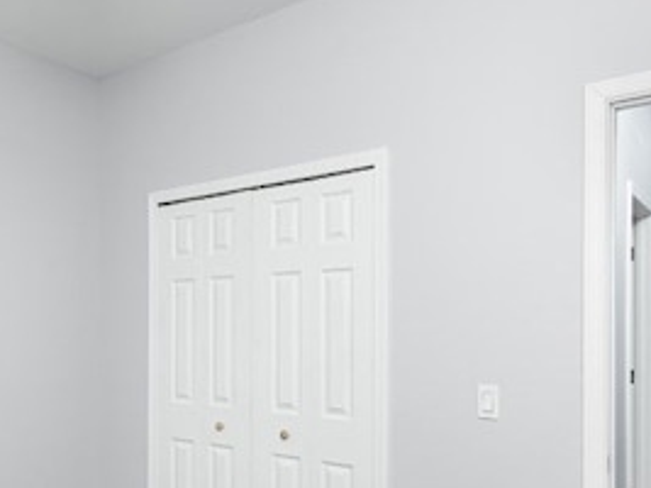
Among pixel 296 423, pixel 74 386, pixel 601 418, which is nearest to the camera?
pixel 601 418

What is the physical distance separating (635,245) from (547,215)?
2.24m

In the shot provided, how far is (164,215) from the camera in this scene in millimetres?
3495

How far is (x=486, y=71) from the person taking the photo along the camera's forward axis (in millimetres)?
2720

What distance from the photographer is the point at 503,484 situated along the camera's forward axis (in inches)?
98.3

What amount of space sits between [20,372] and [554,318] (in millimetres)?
2426

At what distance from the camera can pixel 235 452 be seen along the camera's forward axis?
10.3ft

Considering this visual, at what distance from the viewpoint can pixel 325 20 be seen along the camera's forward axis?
308 centimetres

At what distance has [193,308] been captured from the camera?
11.0ft

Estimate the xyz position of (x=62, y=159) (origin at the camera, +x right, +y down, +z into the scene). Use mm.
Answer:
(-1443, -468, 3580)

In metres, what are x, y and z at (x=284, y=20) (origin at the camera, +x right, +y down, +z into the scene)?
(-0.22, -0.97, 3.20)

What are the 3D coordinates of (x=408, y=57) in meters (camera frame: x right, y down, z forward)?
(0.28, -0.70, 2.88)

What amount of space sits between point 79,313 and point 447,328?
6.59 feet

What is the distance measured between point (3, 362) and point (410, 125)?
7.14 feet

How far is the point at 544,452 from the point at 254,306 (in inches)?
52.0

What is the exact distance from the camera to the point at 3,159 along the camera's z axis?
3.25 metres

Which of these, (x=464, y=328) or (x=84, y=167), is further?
(x=84, y=167)

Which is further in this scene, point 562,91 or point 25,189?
point 25,189

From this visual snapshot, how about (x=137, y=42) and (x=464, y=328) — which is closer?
(x=464, y=328)

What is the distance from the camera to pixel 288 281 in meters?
3.06

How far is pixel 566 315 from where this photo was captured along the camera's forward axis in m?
2.47

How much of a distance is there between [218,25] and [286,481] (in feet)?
7.01

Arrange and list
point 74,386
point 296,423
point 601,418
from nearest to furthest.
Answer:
point 601,418
point 296,423
point 74,386
